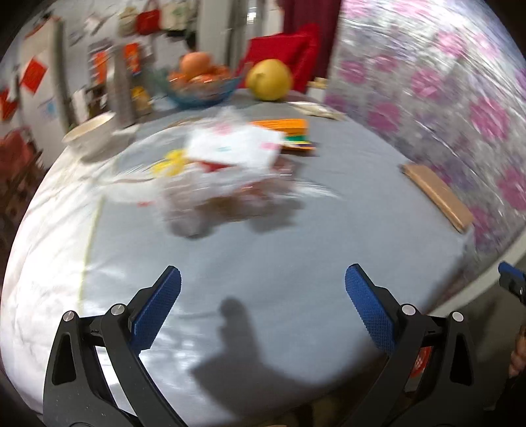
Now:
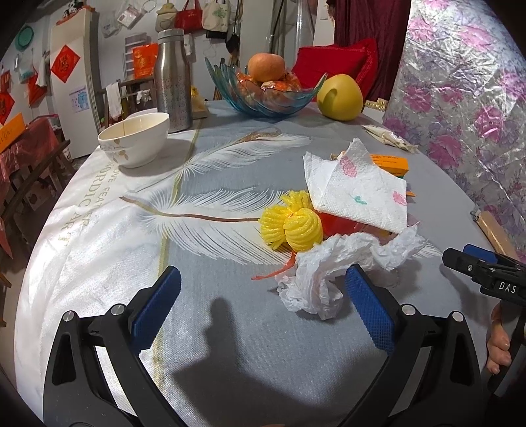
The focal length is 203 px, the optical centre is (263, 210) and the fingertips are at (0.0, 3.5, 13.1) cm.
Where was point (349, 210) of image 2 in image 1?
[209, 155]
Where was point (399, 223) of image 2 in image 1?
[256, 161]
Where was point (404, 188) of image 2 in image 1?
[282, 140]
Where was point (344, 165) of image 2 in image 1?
[218, 127]
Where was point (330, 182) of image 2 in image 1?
[201, 140]
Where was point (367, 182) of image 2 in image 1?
[237, 137]
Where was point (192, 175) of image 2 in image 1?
[126, 157]
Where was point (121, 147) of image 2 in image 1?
[78, 144]
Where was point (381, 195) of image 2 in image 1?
[246, 144]
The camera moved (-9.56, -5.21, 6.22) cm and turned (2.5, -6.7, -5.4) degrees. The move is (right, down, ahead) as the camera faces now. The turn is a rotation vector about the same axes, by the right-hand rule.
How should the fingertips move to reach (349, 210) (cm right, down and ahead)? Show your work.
Match in image 1: (209, 155)
Lens distortion: too large to triangulate
Estimated depth ~ 14.9 cm
Right of the camera ~ 6.7 cm
Down from the camera ~ 0.0 cm
Offset = (right, down, depth) - fingertips = (6.7, 0.0, 14.9) - (0.0, 3.5, 13.1) = (6.7, -3.5, 1.8) cm
Would the fingertips close on that exact spot? no
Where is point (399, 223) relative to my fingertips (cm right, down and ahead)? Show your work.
Match in image 1: (256, 161)
Lens distortion: too large to triangulate
Estimated depth ~ 15.0 cm
Right of the camera ~ 12.0 cm
Down from the camera ~ 1.2 cm
Offset = (right, down, depth) - fingertips = (12.0, 1.2, 15.0) - (0.0, 3.5, 13.1) = (12.0, -2.3, 1.9) cm
Would the fingertips close on that exact spot? no
